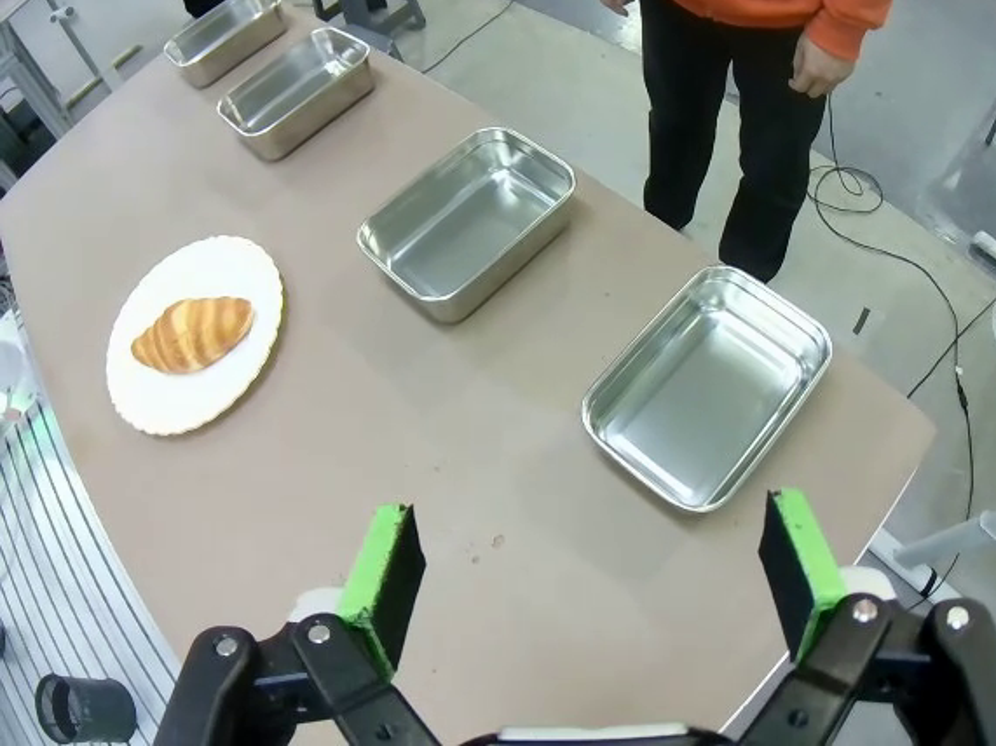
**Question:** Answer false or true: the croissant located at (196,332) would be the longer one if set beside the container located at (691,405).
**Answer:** False

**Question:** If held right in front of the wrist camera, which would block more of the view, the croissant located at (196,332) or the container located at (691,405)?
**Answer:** The container

